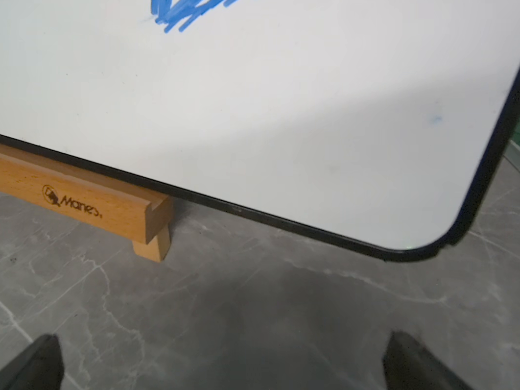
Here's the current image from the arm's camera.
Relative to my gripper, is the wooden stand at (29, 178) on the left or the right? Left.
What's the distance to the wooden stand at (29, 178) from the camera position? 6.9 inches.
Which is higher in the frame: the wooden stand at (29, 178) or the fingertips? The wooden stand at (29, 178).
